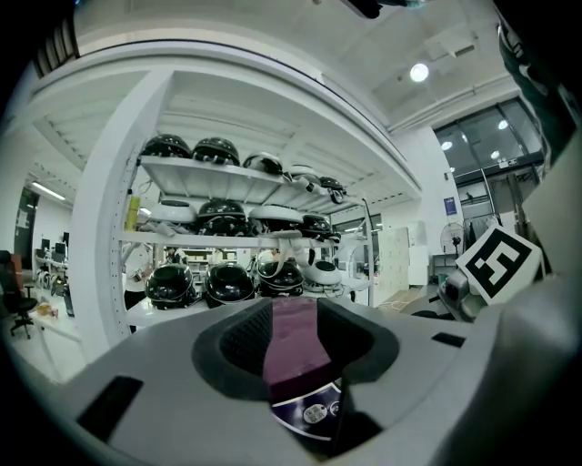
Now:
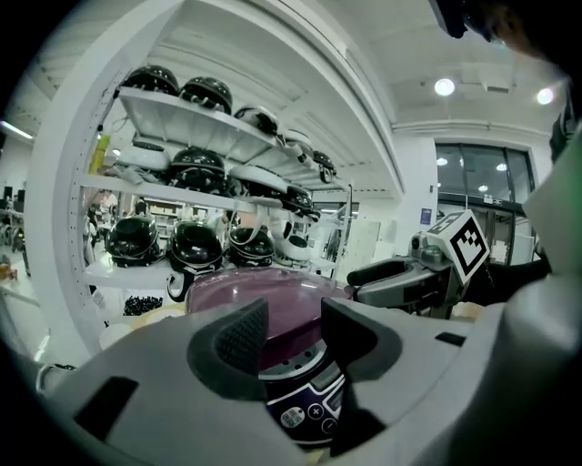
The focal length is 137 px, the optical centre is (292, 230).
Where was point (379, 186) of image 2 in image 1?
[395, 191]
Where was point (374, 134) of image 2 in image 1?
[372, 144]
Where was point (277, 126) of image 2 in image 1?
[282, 165]
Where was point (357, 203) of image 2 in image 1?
[379, 214]
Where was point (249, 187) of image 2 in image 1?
[268, 224]
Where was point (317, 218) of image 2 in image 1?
[339, 239]
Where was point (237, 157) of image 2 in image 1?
[254, 199]
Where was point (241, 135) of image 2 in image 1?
[253, 180]
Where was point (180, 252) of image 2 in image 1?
[215, 292]
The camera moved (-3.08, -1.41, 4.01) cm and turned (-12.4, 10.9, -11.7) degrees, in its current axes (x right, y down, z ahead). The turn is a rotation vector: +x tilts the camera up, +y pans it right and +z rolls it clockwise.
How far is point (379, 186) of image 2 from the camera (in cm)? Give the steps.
In image 1: (395, 191)
Lens distortion: too large to triangulate
Estimated depth ≈ 352.3 cm
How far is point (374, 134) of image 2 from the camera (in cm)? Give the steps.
In image 1: (372, 144)
Lens distortion: too large to triangulate
Estimated depth ≈ 147.5 cm
